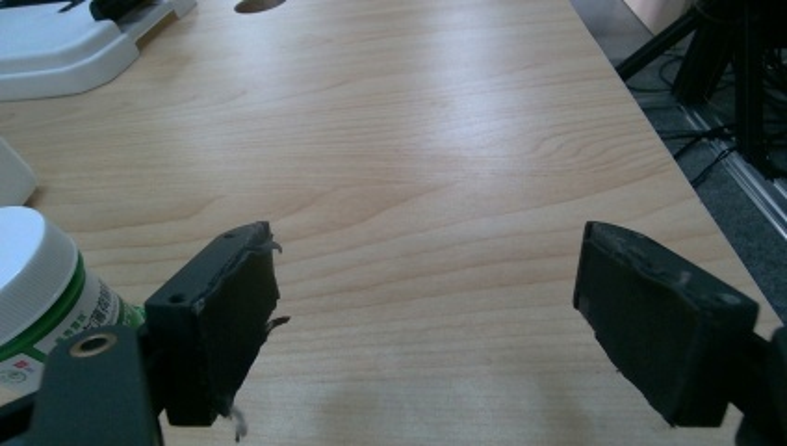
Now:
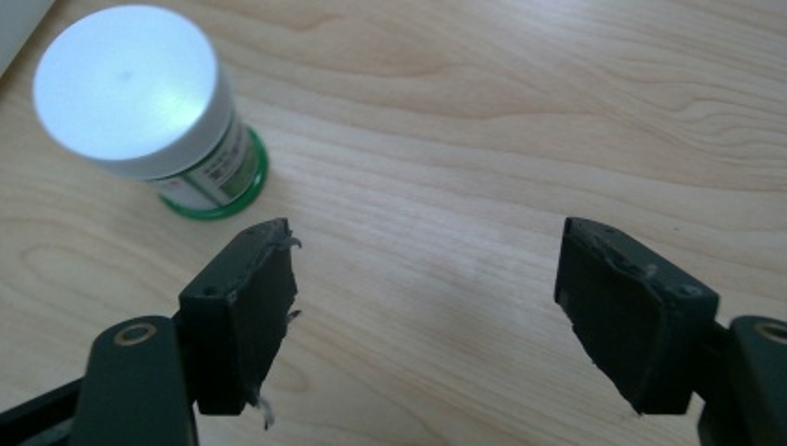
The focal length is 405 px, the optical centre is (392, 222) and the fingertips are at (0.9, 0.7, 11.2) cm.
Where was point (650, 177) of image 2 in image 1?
[536, 206]
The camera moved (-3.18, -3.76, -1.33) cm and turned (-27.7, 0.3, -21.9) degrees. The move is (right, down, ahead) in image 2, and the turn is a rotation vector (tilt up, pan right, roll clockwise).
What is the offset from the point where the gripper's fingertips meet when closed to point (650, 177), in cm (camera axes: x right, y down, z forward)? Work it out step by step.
Same point in image 1: (536, 206)
Lens distortion: small
Without the rotation = (536, 206) rotated by (27.7, -0.3, 21.9) degrees = (585, 61)
Shift in y = 61 − 177 = -116 px
Pixels from centre = 61 − 222 = -161 px
Depth = (focal length × move down − pixels from centre × move ahead) ÷ shift = (405 × (-3.76) − (-161) × (-1.33)) ÷ (-116) = (-1522.8 − 214.13) ÷ (-116) = -1736.93 ÷ (-116) = 15.0 cm
Right of the camera = (x − centre x) × depth ÷ focal length = (650 − 392) × 15.0 ÷ 405 = 9.6 cm
Down from the camera = (y − centre y) × depth ÷ focal length = (177 − 222) × 15.0 ÷ 405 = -1.7 cm
Offset = (right, down, depth) − fingertips = (9.6, -1.7, 15.0) − (0.9, 0.7, 11.2) = (8.7, -2.4, 3.8) cm
Between the fingers? no
